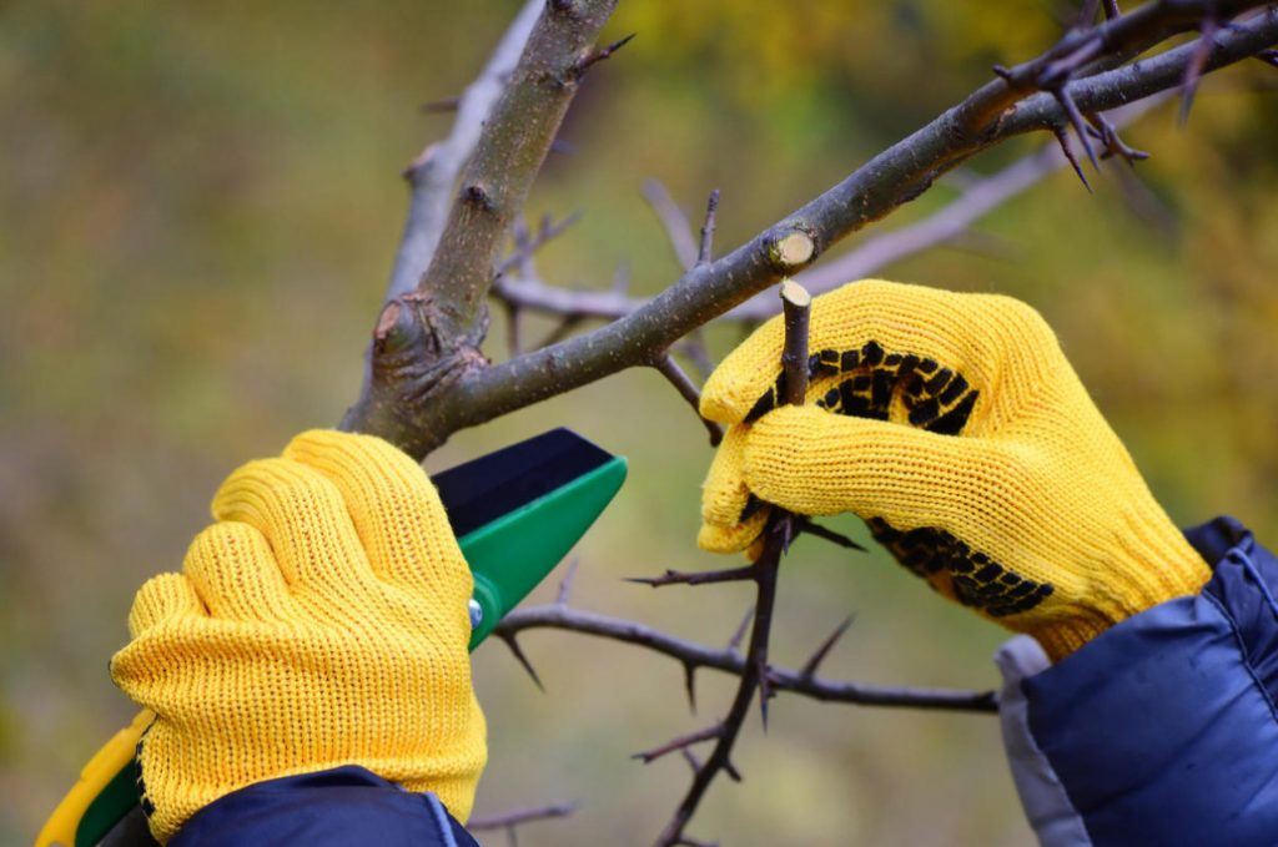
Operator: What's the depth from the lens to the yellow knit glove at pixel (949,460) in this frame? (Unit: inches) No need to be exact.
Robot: About 17 in
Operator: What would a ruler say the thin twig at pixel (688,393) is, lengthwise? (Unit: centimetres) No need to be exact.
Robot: About 3 cm
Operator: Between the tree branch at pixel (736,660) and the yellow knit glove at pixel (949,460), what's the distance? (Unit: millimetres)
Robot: About 139 mm
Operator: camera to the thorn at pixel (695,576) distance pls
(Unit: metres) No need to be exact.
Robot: About 0.44 m
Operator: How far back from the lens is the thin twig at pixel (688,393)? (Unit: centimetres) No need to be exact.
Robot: About 46 cm
